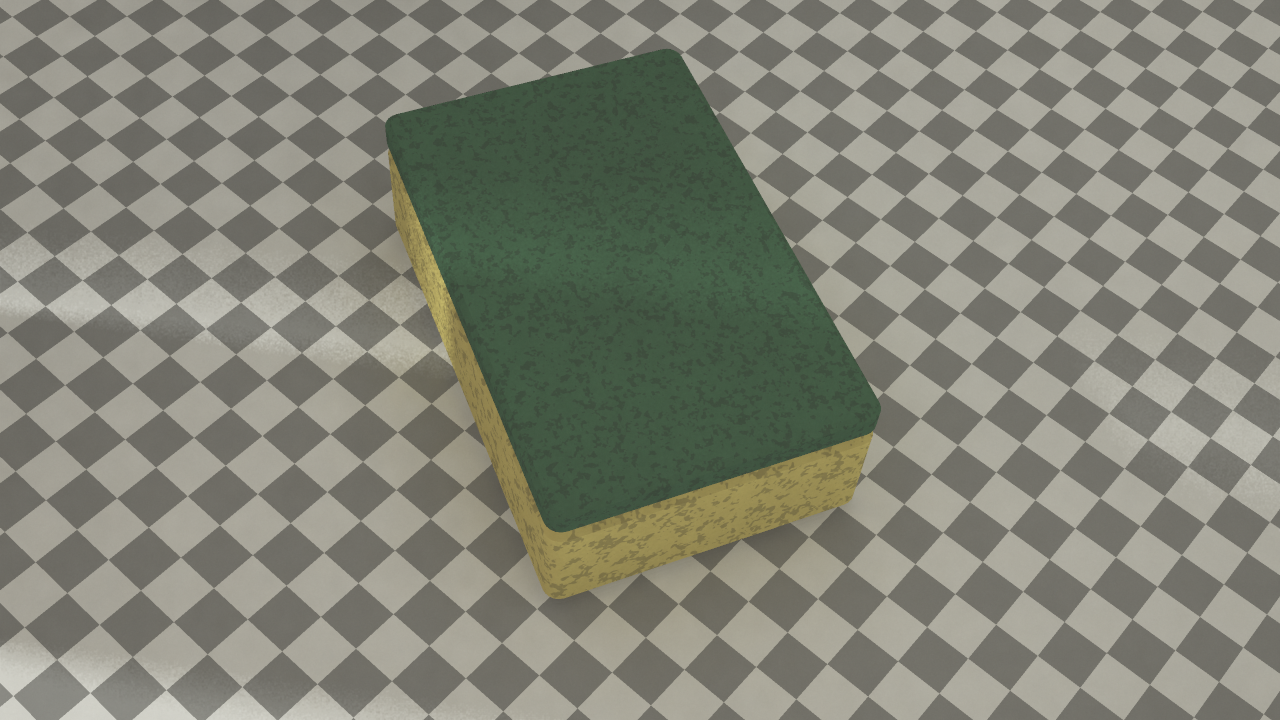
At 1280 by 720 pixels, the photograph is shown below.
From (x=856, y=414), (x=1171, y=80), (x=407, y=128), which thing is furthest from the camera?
(x=1171, y=80)

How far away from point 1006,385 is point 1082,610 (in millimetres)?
45

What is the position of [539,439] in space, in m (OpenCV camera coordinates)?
(-0.015, 0.012, 0.241)

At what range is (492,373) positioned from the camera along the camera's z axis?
0.814ft

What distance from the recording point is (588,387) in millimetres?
247

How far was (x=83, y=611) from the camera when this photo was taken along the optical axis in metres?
0.25

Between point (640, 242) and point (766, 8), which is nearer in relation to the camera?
point (640, 242)

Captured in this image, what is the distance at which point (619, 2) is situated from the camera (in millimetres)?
340

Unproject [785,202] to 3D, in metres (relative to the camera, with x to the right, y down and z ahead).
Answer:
(0.028, -0.031, 0.310)

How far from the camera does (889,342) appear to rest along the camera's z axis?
0.29 m

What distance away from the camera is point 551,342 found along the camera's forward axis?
0.25 metres

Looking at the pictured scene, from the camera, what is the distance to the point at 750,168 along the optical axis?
31.5 centimetres

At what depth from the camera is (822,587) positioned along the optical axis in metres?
0.26

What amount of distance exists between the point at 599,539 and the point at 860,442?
0.04 meters

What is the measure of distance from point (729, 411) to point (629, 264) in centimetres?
3.2

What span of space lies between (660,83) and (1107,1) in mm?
120

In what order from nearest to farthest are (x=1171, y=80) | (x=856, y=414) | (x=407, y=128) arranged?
(x=856, y=414) < (x=407, y=128) < (x=1171, y=80)

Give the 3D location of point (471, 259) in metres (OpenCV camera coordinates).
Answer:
(-0.028, -0.016, 0.260)

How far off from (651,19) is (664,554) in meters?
0.13

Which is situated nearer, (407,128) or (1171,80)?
(407,128)

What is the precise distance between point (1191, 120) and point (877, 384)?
99 mm

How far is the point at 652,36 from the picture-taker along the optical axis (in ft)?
1.10

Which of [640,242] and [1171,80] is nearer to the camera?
[640,242]
